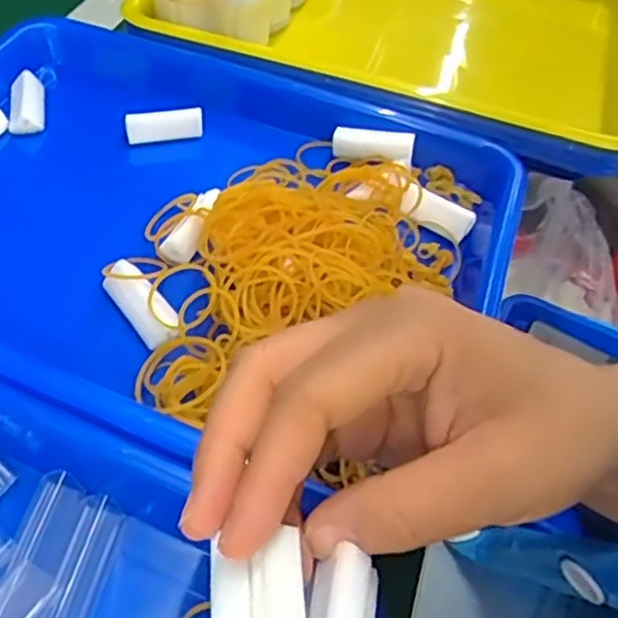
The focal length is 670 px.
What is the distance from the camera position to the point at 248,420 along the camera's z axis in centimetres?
19.0

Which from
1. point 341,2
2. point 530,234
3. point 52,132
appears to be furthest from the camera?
point 530,234

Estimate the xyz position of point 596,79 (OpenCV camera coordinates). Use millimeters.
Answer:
(257, -210, 639)

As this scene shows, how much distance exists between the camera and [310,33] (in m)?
0.655

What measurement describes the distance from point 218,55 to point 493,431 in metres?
0.304

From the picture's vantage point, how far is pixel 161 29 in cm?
40.8

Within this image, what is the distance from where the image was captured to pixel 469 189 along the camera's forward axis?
0.399 m

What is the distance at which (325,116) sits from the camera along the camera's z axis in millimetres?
405

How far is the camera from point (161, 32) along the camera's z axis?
0.408 metres

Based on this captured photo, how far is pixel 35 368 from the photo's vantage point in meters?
0.262

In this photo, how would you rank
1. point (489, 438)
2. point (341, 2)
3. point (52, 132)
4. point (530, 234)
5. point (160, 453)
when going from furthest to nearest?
1. point (530, 234)
2. point (341, 2)
3. point (52, 132)
4. point (160, 453)
5. point (489, 438)

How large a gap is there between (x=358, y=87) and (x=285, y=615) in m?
0.305

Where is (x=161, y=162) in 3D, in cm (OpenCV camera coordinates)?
(-9.3, -9.2, 41.0)

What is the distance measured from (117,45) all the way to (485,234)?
25.5 cm

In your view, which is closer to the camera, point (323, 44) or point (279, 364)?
point (279, 364)

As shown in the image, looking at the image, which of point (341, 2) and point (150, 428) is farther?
point (341, 2)

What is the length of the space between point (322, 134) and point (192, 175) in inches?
3.36

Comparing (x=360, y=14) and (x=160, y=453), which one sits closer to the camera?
(x=160, y=453)

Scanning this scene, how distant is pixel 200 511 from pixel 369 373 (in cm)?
5.8

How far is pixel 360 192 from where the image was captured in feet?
1.204

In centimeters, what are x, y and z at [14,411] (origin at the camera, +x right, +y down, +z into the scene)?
(-11.7, 4.1, 25.8)

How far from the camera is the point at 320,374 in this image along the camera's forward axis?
179mm

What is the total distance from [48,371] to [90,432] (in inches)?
1.21
